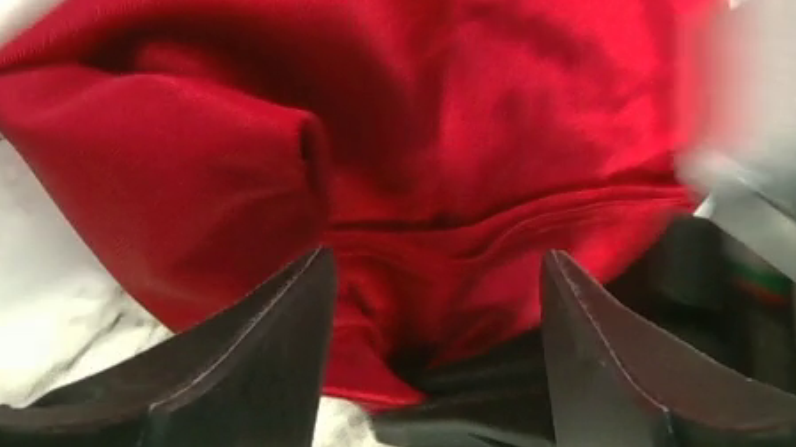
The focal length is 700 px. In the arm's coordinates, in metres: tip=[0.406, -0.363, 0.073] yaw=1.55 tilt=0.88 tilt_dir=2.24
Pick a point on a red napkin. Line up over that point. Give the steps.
Red napkin: pixel (383, 41)
Going straight down, the gripper lands at: (332, 212)
Gap right in the picture: about 0.021 m
Gap up in the picture: about 0.039 m
Picture right, in the arm's axes = (cos(yaw), sin(yaw)) = (cos(1.55), sin(1.55)) = (0.021, 1.000)
Picture up, in the arm's axes = (-sin(yaw), cos(yaw)) = (-1.000, 0.021)
Move = gap right * picture right + gap up * picture up = 0.021 * (0.021, 1.000) + 0.039 * (-1.000, 0.021) = (-0.039, 0.022) m
Target = tip + move = (0.406, -0.363) + (-0.039, 0.022) = (0.367, -0.341) m
Length of the move = sqrt((-0.039)^2 + 0.022^2) = 0.045 m
Lined up before the move (within 0.02 m)? 0.045 >= 0.02, so no
